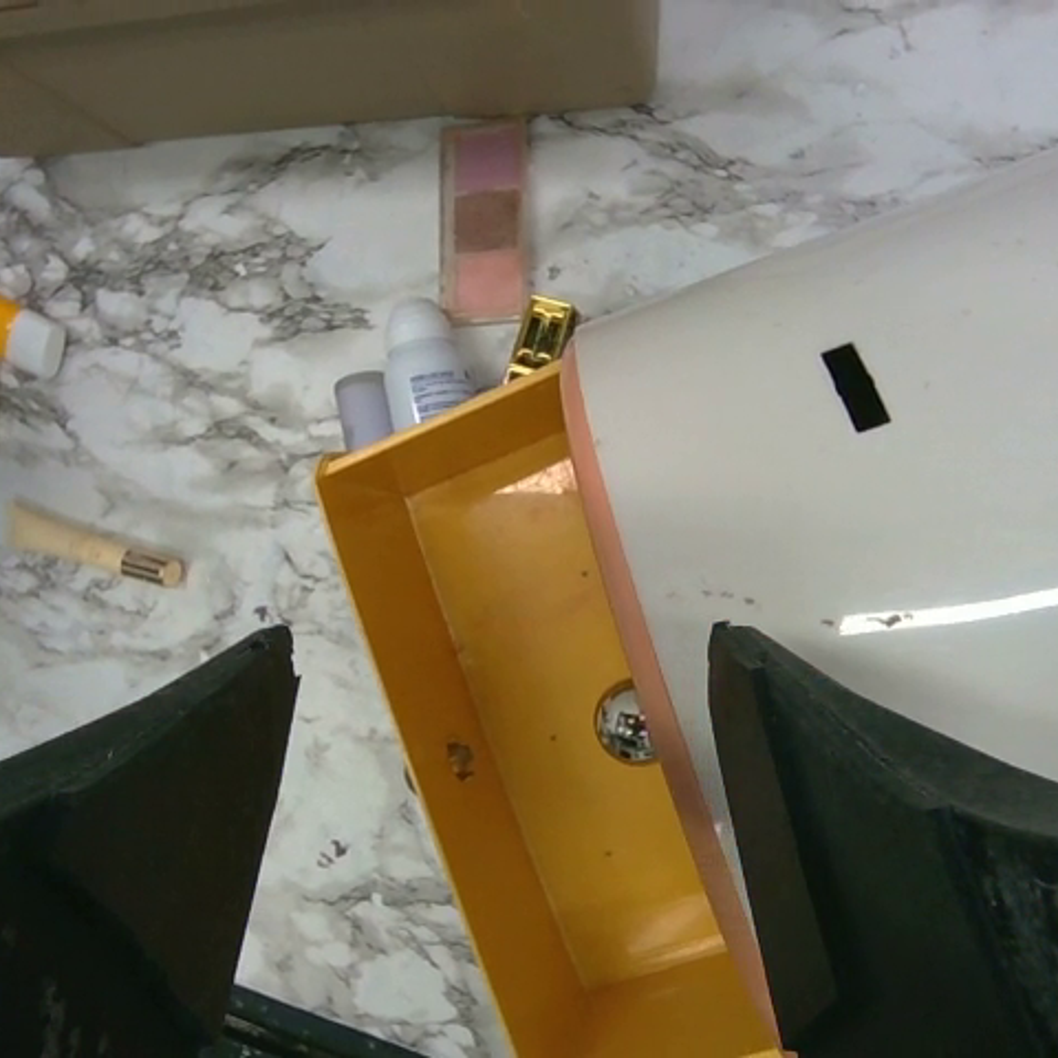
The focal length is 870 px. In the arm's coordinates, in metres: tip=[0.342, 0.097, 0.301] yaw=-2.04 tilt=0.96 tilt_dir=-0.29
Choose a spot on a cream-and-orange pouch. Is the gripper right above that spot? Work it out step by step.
Cream-and-orange pouch: at (973, 439)
Going straight down, the gripper lands at: (679, 611)
Error right in the picture ≈ 0.084 m
Error up in the picture ≈ 0.038 m
Picture right, in the arm's axes = (cos(yaw), sin(yaw)) = (cos(-2.04), sin(-2.04)) = (-0.452, -0.892)
Picture up, in the arm's axes = (-sin(yaw), cos(yaw)) = (0.892, -0.452)
Move = error right × picture right + error up × picture up = 0.084 × (-0.452, -0.892) + 0.038 × (0.892, -0.452) = (-0.004, -0.092) m
Goal = tip + move = (0.342, 0.097) + (-0.004, -0.092) = (0.338, 0.005) m
Distance to move = √((-0.004)² + (-0.092)²) = 0.092 m
Lined up (within 0.02 m)? 0.092 ≥ 0.02, so no
